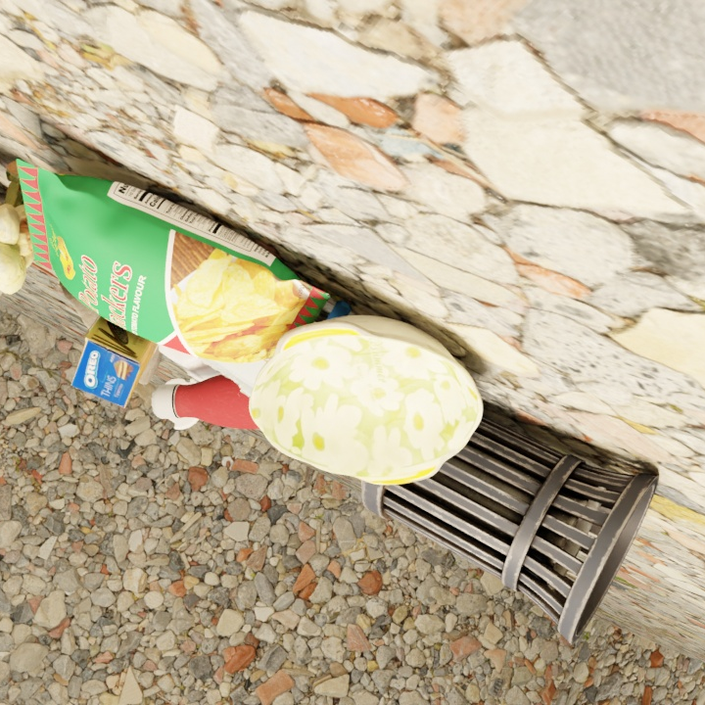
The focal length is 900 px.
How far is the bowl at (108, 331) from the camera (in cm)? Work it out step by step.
Opposite edges: (61, 288), (155, 352)
True span ≈ 15.0 cm
Apparent span = √((155 - 61)² + (352 - 288)²) = 114 px
Depth = focal length · true span / apparent span = 900 · 15.0 / 114 = 118.4 cm
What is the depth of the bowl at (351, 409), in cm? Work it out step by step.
Opposite edges: (248, 399), (482, 399)
True span ≈ 19.6 cm
Apparent span = 482 - 248 = 234 px
Depth = focal length · true span / apparent span = 900 · 19.6 / 234 = 75.4 cm
